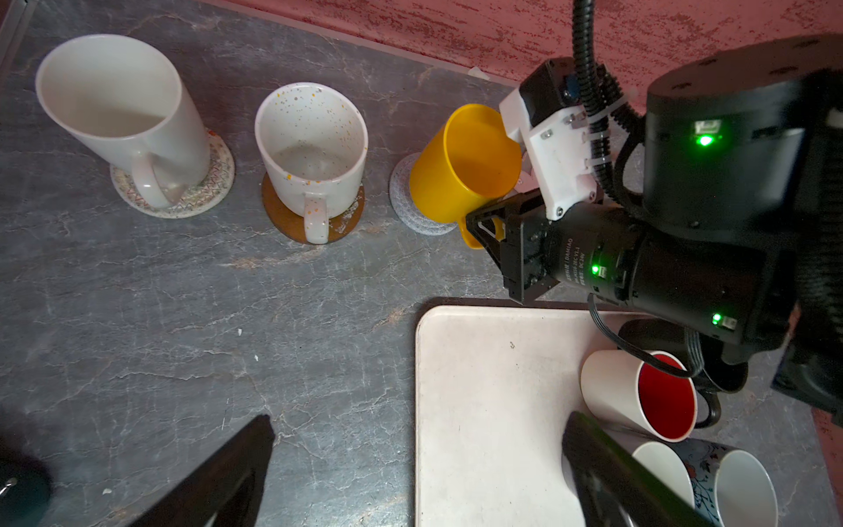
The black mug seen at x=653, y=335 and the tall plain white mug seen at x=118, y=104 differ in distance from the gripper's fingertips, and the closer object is the tall plain white mug.
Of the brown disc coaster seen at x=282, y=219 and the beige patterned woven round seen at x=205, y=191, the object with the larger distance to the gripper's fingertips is the beige patterned woven round.
